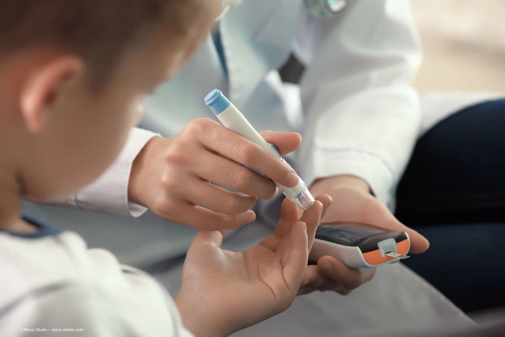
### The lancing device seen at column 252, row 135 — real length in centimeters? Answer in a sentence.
It's about 11.2 cm long.

